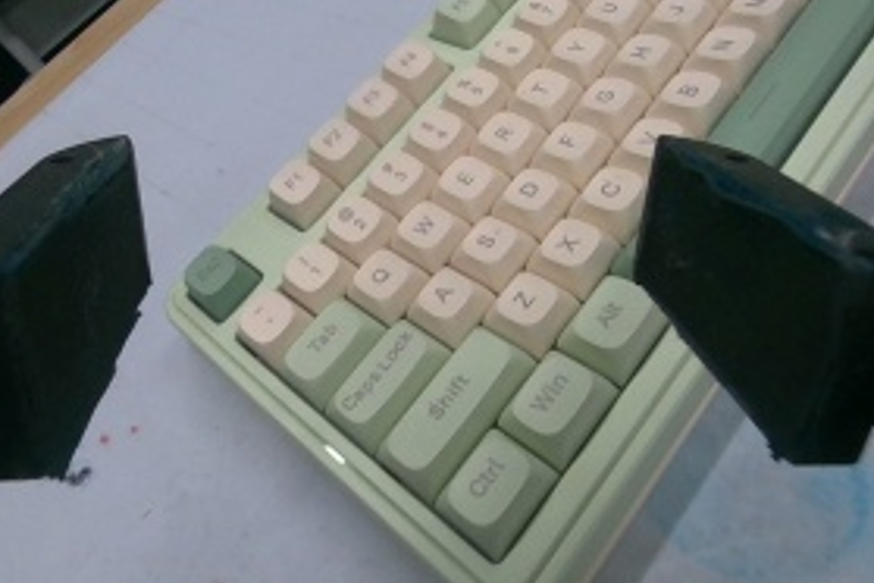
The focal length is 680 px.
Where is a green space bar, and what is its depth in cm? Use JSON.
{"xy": [759, 130], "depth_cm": 16.9}
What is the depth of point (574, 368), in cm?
15.1
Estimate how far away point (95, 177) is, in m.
0.09
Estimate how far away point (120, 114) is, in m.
0.36
